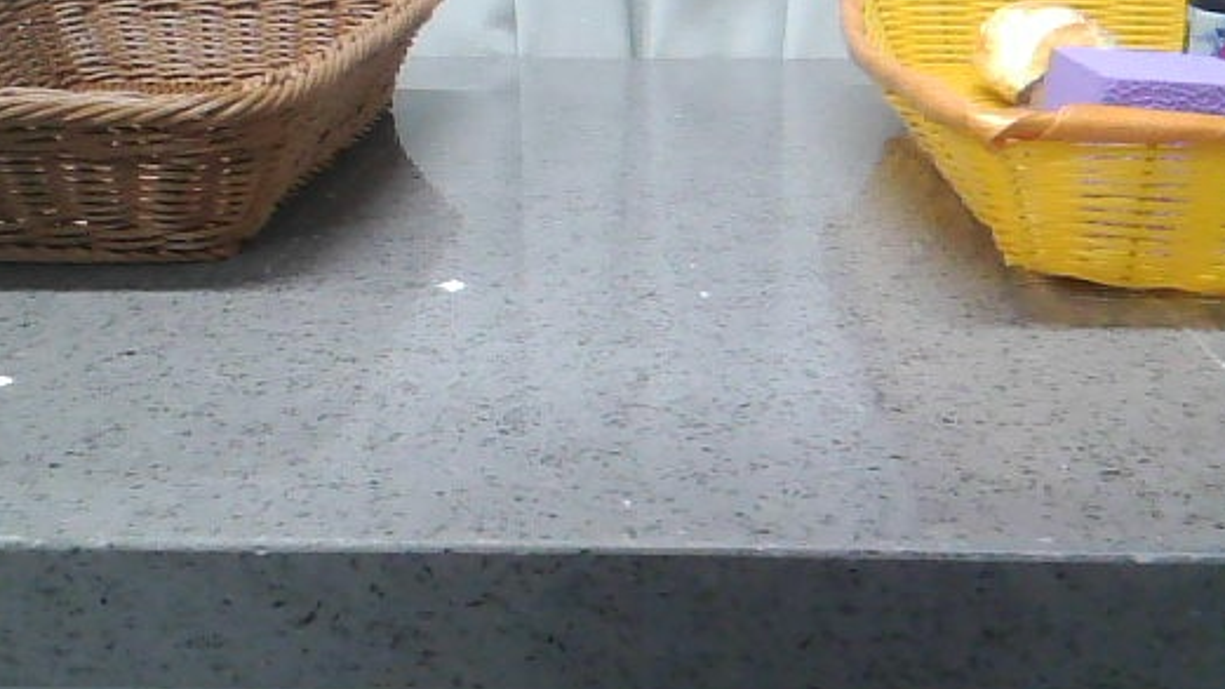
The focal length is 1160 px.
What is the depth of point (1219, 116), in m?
0.369
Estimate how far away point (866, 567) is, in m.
0.250
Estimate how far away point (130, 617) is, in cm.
25.9
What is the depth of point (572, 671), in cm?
26.2
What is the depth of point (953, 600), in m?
0.253
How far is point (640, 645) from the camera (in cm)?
26.0
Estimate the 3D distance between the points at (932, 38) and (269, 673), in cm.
54.3
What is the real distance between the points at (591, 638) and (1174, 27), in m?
0.583
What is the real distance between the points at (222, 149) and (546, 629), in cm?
20.9
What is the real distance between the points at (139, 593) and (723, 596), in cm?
12.9
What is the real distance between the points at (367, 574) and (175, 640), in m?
0.049
